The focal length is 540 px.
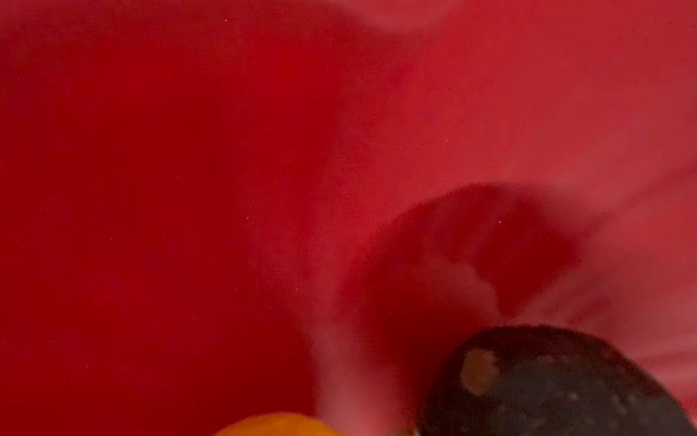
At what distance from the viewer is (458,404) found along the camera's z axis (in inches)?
3.70

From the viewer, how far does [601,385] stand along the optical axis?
0.092 metres

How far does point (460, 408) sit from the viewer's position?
9.4cm

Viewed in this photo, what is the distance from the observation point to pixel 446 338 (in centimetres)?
12.2

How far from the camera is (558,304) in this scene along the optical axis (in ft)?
0.428

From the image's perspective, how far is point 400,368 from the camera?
12.0 cm

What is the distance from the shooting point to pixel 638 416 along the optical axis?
90mm

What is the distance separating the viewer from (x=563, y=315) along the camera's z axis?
13.3 cm
